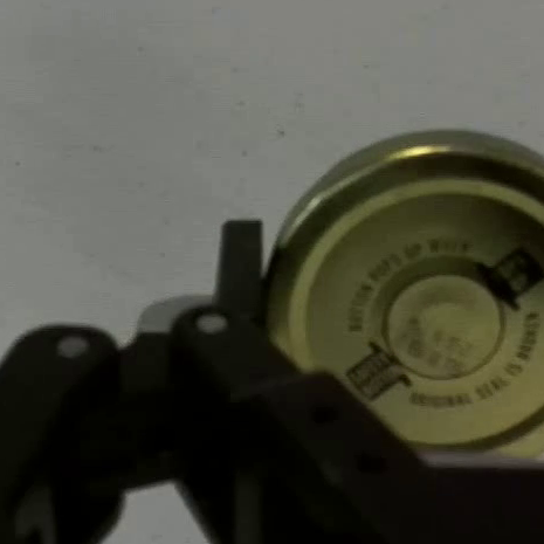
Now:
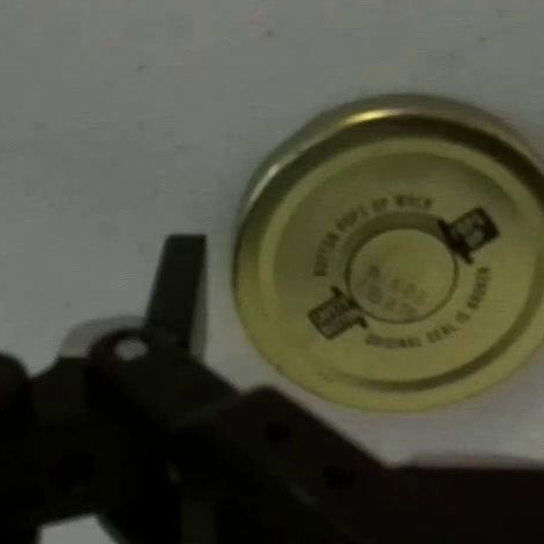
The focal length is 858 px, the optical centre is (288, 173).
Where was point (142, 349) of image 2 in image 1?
on the gripper
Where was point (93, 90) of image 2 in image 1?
[180, 24]
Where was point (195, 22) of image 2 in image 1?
out of view
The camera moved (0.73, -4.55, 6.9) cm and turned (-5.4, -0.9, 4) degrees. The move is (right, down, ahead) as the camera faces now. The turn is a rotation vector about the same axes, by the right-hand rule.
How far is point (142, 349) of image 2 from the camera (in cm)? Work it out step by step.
In image 1: it moves with the camera, so can't triangulate
Depth ≈ 11.4 cm
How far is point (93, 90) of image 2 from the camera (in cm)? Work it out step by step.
In image 1: (180, 24)
Lens distortion: small
Without the rotation = (180, 24) rotated by (5.4, 0.9, -4) degrees = (178, -53)
Disparity in y = -53 - 90 = -143 px
Pixels from centre = -53 - 173 = -226 px
Depth = (focal length × move down - pixels from centre × move ahead) / disparity = (858 × (-4.55) - (-226) × 6.9) / (-143) = (-3903.9 - (-1559.4)) / (-143) = -2344.5 / (-143) = 16.4 cm
